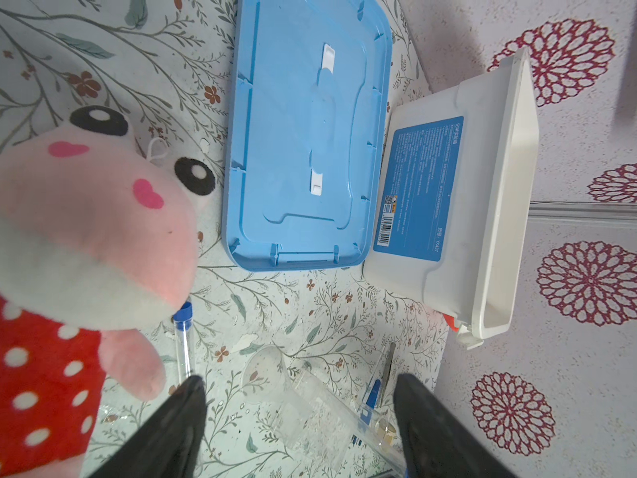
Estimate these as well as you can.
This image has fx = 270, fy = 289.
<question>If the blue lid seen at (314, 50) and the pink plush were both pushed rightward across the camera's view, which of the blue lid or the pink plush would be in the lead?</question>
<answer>the blue lid</answer>
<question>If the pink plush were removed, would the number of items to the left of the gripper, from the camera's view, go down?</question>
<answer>yes</answer>
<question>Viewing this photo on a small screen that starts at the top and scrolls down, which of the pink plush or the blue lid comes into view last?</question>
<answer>the pink plush</answer>
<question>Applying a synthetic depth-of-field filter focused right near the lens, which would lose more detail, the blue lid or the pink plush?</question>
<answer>the blue lid</answer>
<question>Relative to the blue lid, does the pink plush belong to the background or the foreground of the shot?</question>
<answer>the foreground</answer>
